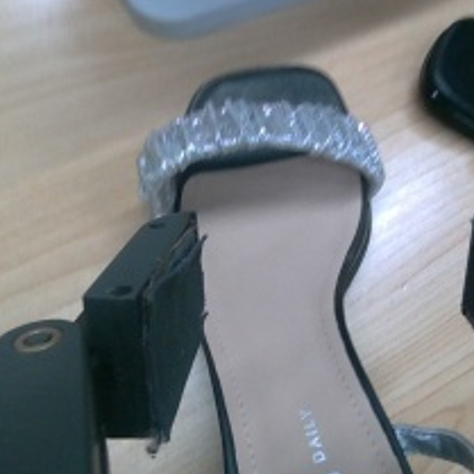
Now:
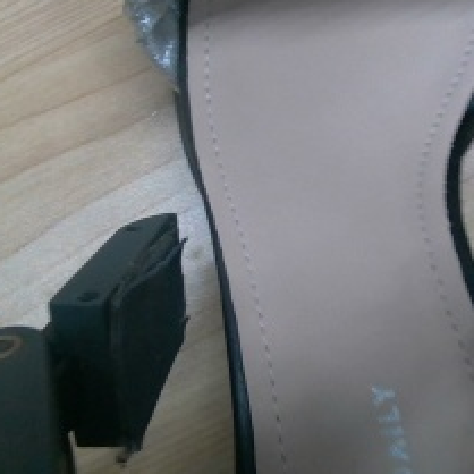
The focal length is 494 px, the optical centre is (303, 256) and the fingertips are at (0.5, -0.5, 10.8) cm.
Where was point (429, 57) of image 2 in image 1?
[321, 233]
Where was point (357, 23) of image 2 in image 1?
[279, 215]
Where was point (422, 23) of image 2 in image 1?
[316, 214]
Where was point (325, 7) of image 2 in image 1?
[260, 207]
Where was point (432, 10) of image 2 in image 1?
[321, 206]
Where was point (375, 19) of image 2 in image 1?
[289, 212]
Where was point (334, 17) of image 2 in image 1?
[265, 212]
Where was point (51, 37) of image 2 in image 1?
[83, 223]
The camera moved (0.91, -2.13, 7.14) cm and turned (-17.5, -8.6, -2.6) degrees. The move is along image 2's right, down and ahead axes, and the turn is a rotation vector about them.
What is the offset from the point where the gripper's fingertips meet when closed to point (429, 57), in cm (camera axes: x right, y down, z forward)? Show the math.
Same point in image 1: (321, 233)
Lens distortion: small
With the camera's turn undone = (321, 233) rotated by (17.5, 8.6, 2.6) degrees = (405, 75)
Shift in x = 405 - 429 = -24 px
Pixels from centre = 405 - 303 = 102 px
Depth = (focal length × move right - pixels from centre × move ahead) / shift = (494 × 0.91 - 102 × 7.14) / (-24) = (449.54 - 728.28) / (-24) = -278.74 / (-24) = 11.6 cm
Right of the camera = (x - centre x) × depth / focal length = (429 - 303) × 11.6 / 494 = 3.0 cm
Down from the camera = (y - centre y) × depth / focal length = (57 - 256) × 11.6 / 494 = -4.7 cm
From the fingertips = (right, down, depth) - fingertips = (3.0, -4.7, 11.6) - (0.5, -0.5, 10.8) = (2.5, -4.2, 0.8) cm
Between the fingers? no
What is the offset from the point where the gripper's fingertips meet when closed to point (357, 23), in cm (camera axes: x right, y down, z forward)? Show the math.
Same point in image 1: (279, 215)
Lens distortion: small
With the camera's turn undone = (279, 215) rotated by (17.5, 8.6, 2.6) degrees = (361, 54)
Shift in y = 54 - 23 = 31 px
Pixels from centre = 54 - 256 = -202 px
Depth = (focal length × move down - pixels from centre × move ahead) / shift = (494 × (-2.13) - (-202) × 7.14) / 31 = (-1052.22 - (-1442.28)) / 31 = 390.06 / 31 = 12.6 cm
Right of the camera = (x - centre x) × depth / focal length = (357 - 303) × 12.6 / 494 = 1.4 cm
Down from the camera = (y - centre y) × depth / focal length = (23 - 256) × 12.6 / 494 = -5.9 cm
From the fingertips = (right, down, depth) - fingertips = (1.4, -5.9, 12.6) - (0.5, -0.5, 10.8) = (0.9, -5.4, 1.8) cm
Between the fingers? no
